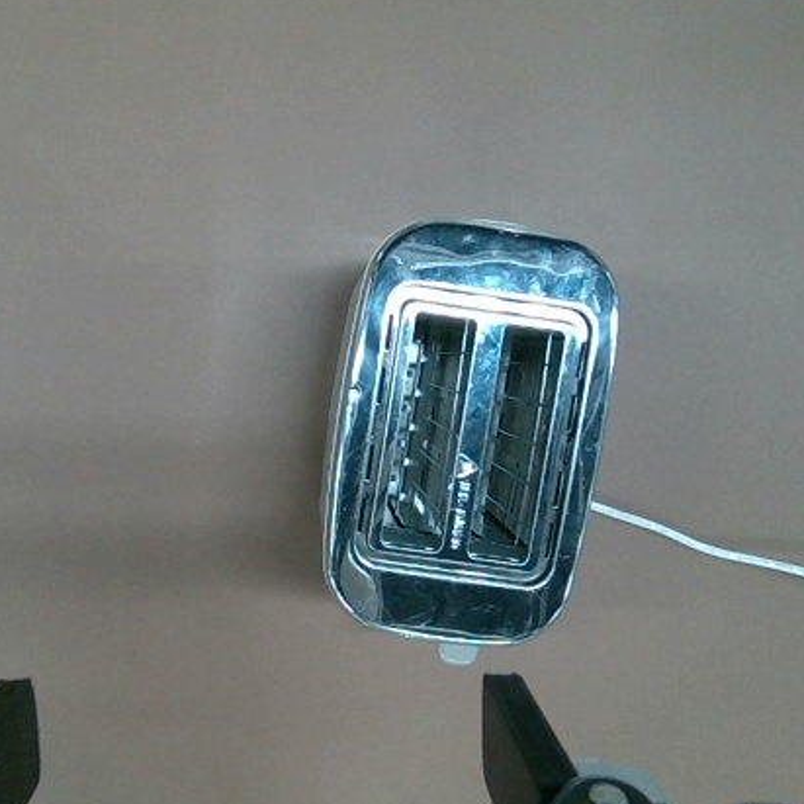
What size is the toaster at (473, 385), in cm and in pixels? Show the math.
Physical size ≈ 24.6 cm
Edge pixels: (429, 638), (502, 226)
Size in pixels = √((502 - 429)² + (638 - 226)²) = 418 px
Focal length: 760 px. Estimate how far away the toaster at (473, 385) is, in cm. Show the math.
Depth = focal length × physical size / size in pixels = 760 × 24.6 / 418 = 44.7 cm
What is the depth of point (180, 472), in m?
0.625
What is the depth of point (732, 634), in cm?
63.4
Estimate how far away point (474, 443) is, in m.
0.440
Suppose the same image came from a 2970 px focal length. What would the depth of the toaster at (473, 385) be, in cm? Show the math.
Depth = focal length × physical size / size in pixels = 2970 × 24.6 / 418 = 174.8 cm
